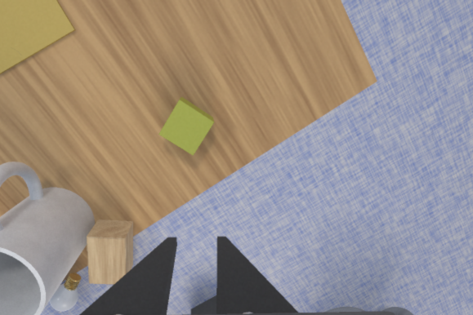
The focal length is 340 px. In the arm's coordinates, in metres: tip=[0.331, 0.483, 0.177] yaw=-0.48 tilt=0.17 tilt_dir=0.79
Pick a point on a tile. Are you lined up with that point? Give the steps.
Tile: pixel (14, 28)
Spot straight below the gripper: (199, 151)
Error right in the picture ≈ -0.136 m
Error up in the picture ≈ 0.099 m
Picture right, in the arm's axes = (cos(yaw), sin(yaw)) = (cos(-0.48), sin(-0.48)) = (0.887, -0.462)
Picture up, in the arm's axes = (-sin(yaw), cos(yaw)) = (0.462, 0.887)
Move = error right × picture right + error up × picture up = -0.136 × (0.887, -0.462) + 0.099 × (0.462, 0.887) = (-0.075, 0.151) m
Target = tip + move = (0.331, 0.483) + (-0.075, 0.151) = (0.256, 0.634) m
Distance to move = √((-0.075)² + 0.151²) = 0.169 m
Lined up (within 0.02 m)? 0.169 ≥ 0.02, so no
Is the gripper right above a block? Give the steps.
Block: pixel (187, 126)
Spot straight below the gripper: (199, 151)
Error right in the picture ≈ -0.008 m
Error up in the picture ≈ 0.027 m
Picture right, in the arm's axes = (cos(yaw), sin(yaw)) = (cos(-0.48), sin(-0.48)) = (0.887, -0.462)
Picture up, in the arm's axes = (-sin(yaw), cos(yaw)) = (0.462, 0.887)
Move = error right × picture right + error up × picture up = -0.008 × (0.887, -0.462) + 0.027 × (0.462, 0.887) = (0.005, 0.028) m
Target = tip + move = (0.331, 0.483) + (0.005, 0.028) = (0.336, 0.511) m
Distance to move = √(0.005² + 0.028²) = 0.028 m
Lined up (within 0.02 m)? 0.028 ≥ 0.02, so no
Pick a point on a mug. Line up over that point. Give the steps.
Mug: pixel (27, 237)
Spot straight below the gripper: (199, 151)
Error right in the picture ≈ -0.114 m
Error up in the picture ≈ -0.035 m
Picture right, in the arm's axes = (cos(yaw), sin(yaw)) = (cos(-0.48), sin(-0.48)) = (0.887, -0.462)
Picture up, in the arm's axes = (-sin(yaw), cos(yaw)) = (0.462, 0.887)
Move = error right × picture right + error up × picture up = -0.114 × (0.887, -0.462) + (-0.035) × (0.462, 0.887) = (-0.117, 0.022) m
Target = tip + move = (0.331, 0.483) + (-0.117, 0.022) = (0.214, 0.505) m
Distance to move = √((-0.117)² + 0.022²) = 0.119 m
Already lined up (within 0.02 m)? 0.119 ≥ 0.02, so no
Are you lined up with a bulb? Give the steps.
Bulb: pixel (66, 294)
Spot straight below the gripper: (199, 151)
Error right in the picture ≈ -0.129 m
Error up in the picture ≈ -0.128 m
Picture right, in the arm's axes = (cos(yaw), sin(yaw)) = (cos(-0.48), sin(-0.48)) = (0.887, -0.462)
Picture up, in the arm's axes = (-sin(yaw), cos(yaw)) = (0.462, 0.887)
Move = error right × picture right + error up × picture up = -0.129 × (0.887, -0.462) + (-0.128) × (0.462, 0.887) = (-0.174, -0.054) m
Target = tip + move = (0.331, 0.483) + (-0.174, -0.054) = (0.157, 0.429) m
Distance to move = √((-0.174)² + (-0.054)²) = 0.182 m
Lined up (within 0.02 m)? 0.182 ≥ 0.02, so no
